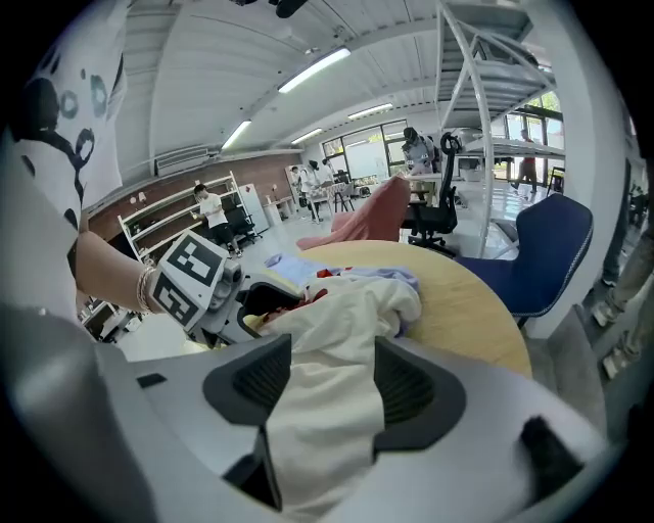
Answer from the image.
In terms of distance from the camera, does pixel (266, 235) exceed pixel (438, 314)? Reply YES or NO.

YES.

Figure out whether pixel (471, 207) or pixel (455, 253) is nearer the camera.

pixel (471, 207)

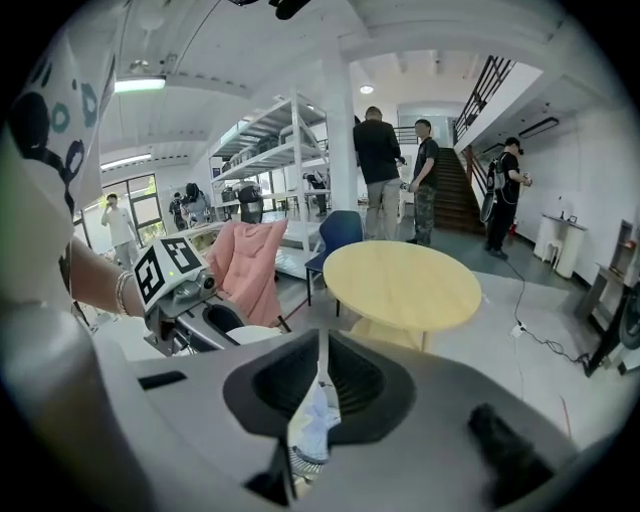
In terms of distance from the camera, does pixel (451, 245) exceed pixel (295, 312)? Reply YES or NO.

YES.

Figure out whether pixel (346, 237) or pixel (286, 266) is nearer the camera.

pixel (346, 237)

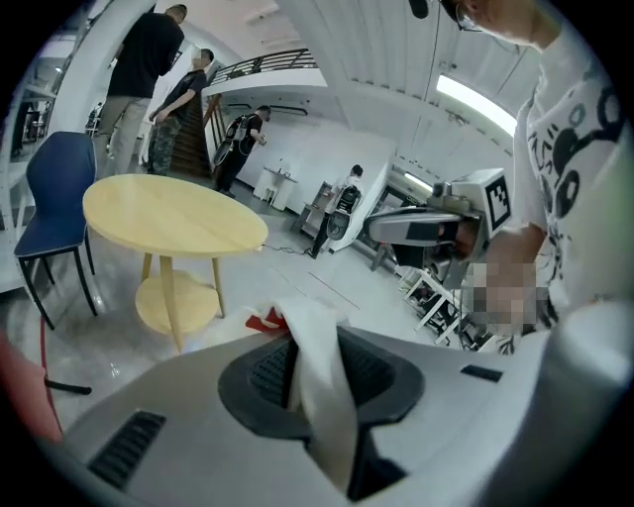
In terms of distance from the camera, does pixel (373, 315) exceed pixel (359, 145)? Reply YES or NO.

NO.

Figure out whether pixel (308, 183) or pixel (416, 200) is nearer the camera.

pixel (308, 183)

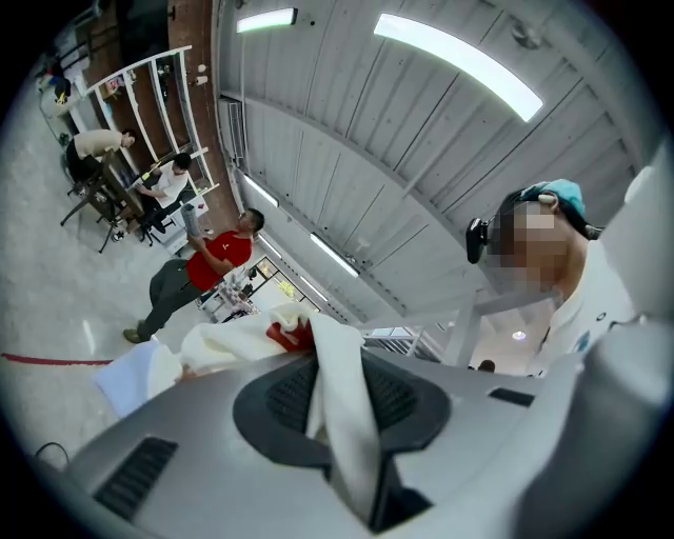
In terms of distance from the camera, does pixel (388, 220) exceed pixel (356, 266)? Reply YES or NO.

NO.

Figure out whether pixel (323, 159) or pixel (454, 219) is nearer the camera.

pixel (454, 219)

